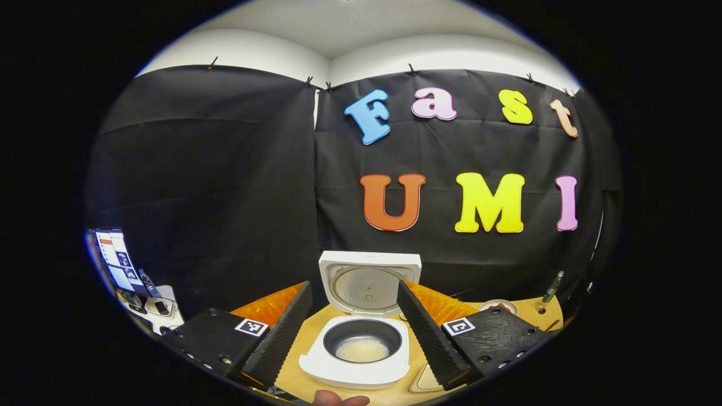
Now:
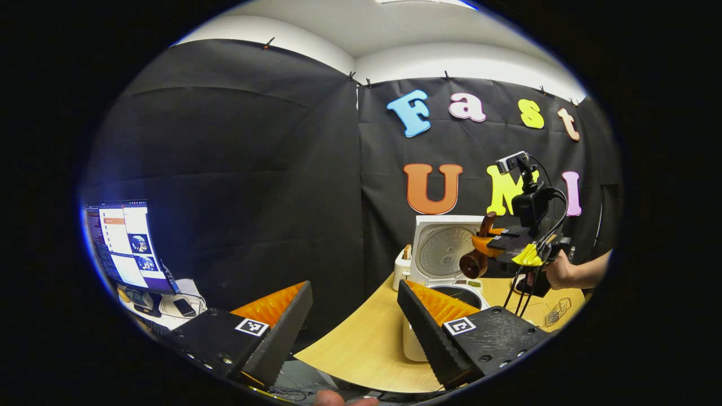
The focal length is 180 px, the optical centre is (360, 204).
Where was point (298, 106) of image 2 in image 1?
[243, 125]
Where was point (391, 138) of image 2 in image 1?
[349, 147]
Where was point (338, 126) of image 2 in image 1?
[289, 139]
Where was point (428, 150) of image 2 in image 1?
[387, 158]
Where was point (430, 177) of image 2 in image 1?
[388, 189]
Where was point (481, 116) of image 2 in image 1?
[451, 113]
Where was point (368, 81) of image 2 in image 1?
[328, 85]
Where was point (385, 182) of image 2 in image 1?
[341, 196]
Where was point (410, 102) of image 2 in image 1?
[369, 105]
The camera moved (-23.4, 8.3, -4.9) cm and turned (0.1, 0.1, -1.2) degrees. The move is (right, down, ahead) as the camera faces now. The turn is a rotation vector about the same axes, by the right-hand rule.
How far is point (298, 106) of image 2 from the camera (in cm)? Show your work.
In image 1: (243, 125)
Lens distortion: too large to triangulate
Depth ≈ 65.3 cm
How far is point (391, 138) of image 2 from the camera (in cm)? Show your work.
In image 1: (349, 147)
Lens distortion: too large to triangulate
Depth ≈ 95.1 cm
